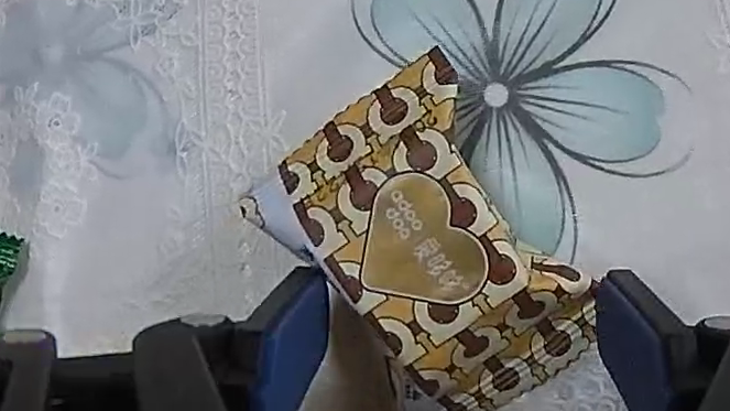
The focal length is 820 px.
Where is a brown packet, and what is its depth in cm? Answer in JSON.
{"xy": [479, 318], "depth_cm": 13.3}
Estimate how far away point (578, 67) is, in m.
0.19
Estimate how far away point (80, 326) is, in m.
0.18
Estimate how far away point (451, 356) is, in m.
0.13
